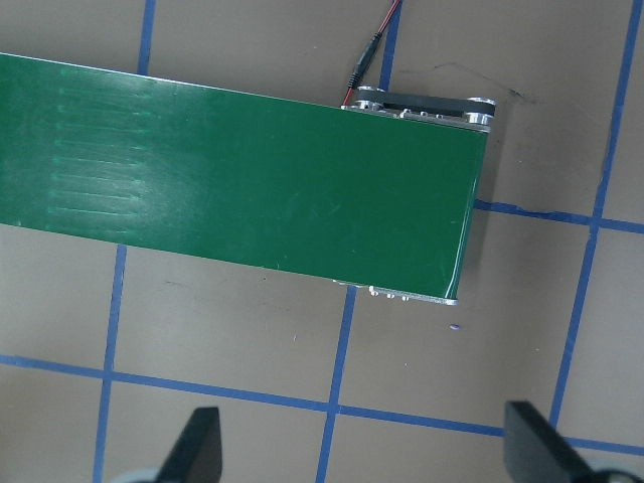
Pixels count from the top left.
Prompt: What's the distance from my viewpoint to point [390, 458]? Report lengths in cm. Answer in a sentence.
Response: In this image, the depth of point [390, 458] is roughly 50.8 cm.

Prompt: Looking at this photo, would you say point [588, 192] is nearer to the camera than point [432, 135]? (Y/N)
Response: N

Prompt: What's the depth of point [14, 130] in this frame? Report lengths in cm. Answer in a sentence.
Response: The camera sees point [14, 130] at a depth of 40.2 cm.

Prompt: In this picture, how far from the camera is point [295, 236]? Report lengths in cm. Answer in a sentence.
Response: The distance between the lens and point [295, 236] is 40.9 cm.

